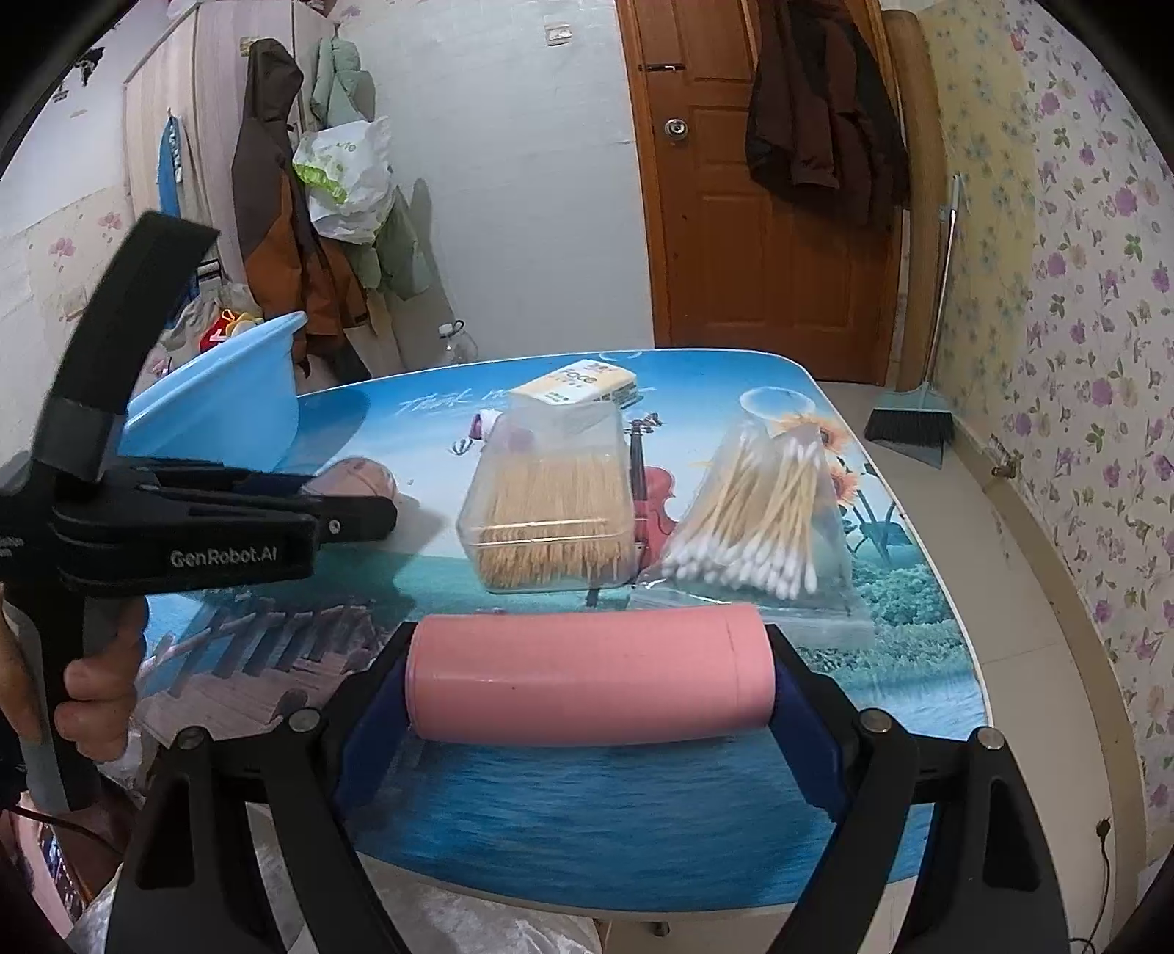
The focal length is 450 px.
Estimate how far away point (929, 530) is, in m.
0.856
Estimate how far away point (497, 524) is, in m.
0.152
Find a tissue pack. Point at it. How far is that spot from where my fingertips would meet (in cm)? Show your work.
Where the fingertips would meet: at (592, 626), depth: about 12.9 cm
Tissue pack: at (571, 385), depth: about 25.2 cm
Forward = object depth - fingertip depth = 25.2 - 12.9 = 12.3 cm
Right of the fingertips: about -1.1 cm
Down from the fingertips: about -10.4 cm
Straight-line distance = sqrt(forward^2 + right^2 + down^2) = sqrt(12.3^2 + (-1.1)^2 + (-10.4)^2) = 16.1 cm
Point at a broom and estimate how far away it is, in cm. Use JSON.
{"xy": [910, 424], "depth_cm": 106.2}
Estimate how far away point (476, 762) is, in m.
0.108
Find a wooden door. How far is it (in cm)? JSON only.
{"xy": [762, 221], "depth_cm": 114.9}
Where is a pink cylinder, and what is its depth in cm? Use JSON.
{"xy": [588, 680], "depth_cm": 9.3}
